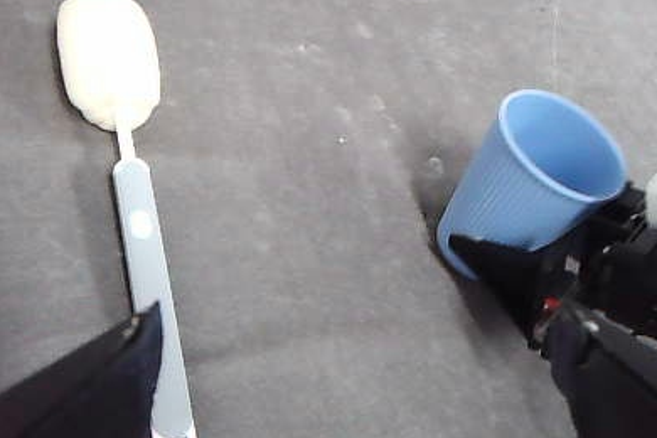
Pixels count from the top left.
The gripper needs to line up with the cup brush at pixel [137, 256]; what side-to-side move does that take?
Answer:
Left: 11.3 centimetres
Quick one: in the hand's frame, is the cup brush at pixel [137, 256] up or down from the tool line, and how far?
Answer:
Down: 10.3 centimetres
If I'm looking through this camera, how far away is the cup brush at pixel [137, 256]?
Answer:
Roughly 38.9 centimetres
